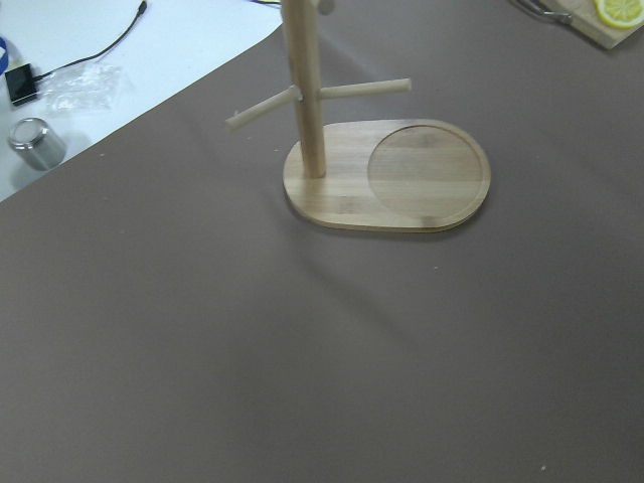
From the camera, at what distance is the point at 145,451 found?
40.4 centimetres

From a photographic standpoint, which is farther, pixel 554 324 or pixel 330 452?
pixel 554 324

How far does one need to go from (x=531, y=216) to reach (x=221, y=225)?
1.054 ft

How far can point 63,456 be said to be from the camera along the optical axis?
0.406 meters

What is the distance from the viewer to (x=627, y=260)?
45.4 centimetres

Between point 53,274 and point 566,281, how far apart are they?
1.679ft

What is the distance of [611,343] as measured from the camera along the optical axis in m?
0.420

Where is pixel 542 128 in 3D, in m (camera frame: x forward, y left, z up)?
(0.526, -0.248, 0.131)

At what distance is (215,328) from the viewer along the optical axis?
44.8cm

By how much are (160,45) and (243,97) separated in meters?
0.285

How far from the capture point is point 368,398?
1.352 ft

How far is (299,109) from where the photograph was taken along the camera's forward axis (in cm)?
40.7

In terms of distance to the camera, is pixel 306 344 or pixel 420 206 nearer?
pixel 306 344

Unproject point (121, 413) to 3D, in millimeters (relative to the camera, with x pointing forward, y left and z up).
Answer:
(419, 180, -151)

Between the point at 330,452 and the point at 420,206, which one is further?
the point at 420,206

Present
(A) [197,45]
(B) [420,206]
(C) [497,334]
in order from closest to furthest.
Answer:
(C) [497,334] < (B) [420,206] < (A) [197,45]

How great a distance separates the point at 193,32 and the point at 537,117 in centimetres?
54.9

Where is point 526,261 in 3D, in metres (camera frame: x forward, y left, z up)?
(0.459, -0.200, -0.016)

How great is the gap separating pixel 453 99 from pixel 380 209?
17.8 centimetres

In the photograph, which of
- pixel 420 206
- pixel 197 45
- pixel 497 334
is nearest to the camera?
pixel 497 334

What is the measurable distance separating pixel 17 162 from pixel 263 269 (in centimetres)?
46.0

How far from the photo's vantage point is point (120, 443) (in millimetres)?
408

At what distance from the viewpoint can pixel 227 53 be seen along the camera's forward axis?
736 mm
